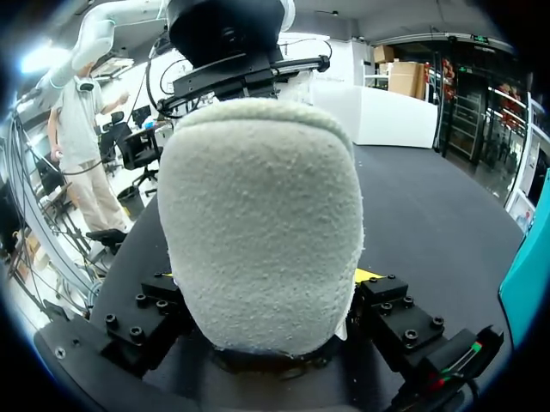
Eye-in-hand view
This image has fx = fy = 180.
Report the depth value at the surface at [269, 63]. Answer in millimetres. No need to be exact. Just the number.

112

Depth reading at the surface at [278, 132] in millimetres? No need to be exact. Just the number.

44

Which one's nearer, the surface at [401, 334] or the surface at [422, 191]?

surface at [401, 334]

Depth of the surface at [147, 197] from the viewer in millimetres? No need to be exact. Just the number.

1722

